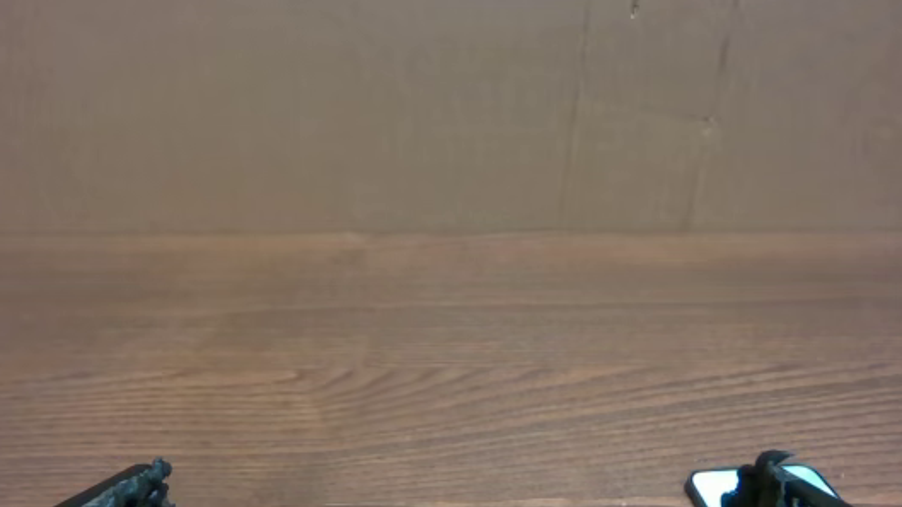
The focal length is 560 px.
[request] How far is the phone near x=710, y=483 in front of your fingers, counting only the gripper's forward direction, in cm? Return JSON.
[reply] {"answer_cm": 15.8}
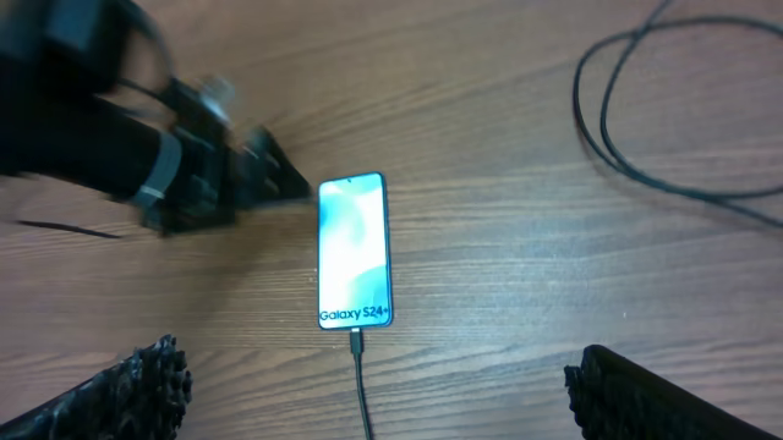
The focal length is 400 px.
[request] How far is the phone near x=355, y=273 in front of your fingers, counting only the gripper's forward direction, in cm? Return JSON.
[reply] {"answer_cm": 26.6}
